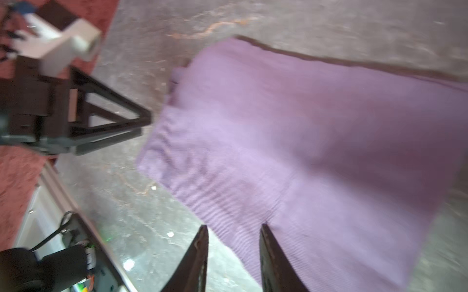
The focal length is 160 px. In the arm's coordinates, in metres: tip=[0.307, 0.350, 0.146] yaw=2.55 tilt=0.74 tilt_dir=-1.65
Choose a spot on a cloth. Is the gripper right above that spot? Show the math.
Cloth: at (293, 132)
Going straight down, the gripper lands at: (273, 202)
Offset right in the image ~ 0.029 m
Offset up in the image ~ 0.080 m
Image right, in the arm's axes = (cos(yaw), sin(yaw)) = (cos(2.55), sin(2.55)) = (-0.830, 0.558)
Image up, in the arm's axes = (-sin(yaw), cos(yaw)) = (-0.558, -0.830)
Move = offset right * image right + offset up * image up = 0.029 * (-0.830, 0.558) + 0.080 * (-0.558, -0.830) = (-0.069, -0.050) m
Goal = tip + move = (0.307, 0.350) + (-0.069, -0.050) = (0.238, 0.300) m
Length of the move = sqrt((-0.069)**2 + (-0.050)**2) = 0.085 m
Lined up (within 0.02 m)? 0.085 >= 0.02, so no
